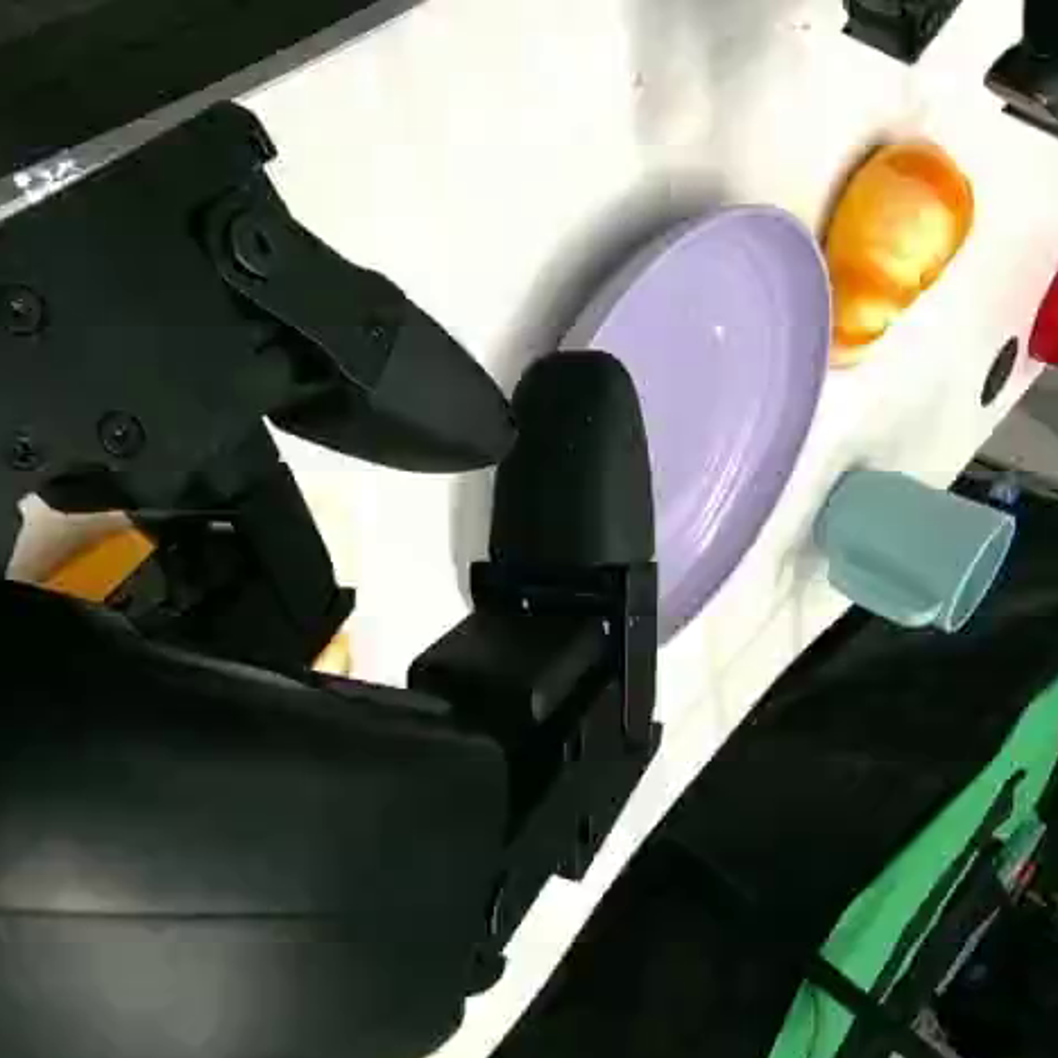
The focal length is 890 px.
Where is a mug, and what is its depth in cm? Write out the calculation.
Pixel: (916, 553)
Edges: (820, 512), (991, 585)
Size in pixels = sqrt((991 - 820)**2 + (585 - 512)**2) = 186 px
True size ~ 11.2 cm
Distance from the camera = focal length * true size / size in pixels = 890 * 11.2 / 186 = 53.6 cm
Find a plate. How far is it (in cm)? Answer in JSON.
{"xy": [719, 316], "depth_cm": 36.1}
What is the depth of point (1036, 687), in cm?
99.9
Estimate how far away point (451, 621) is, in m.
0.33
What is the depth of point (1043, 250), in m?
0.65
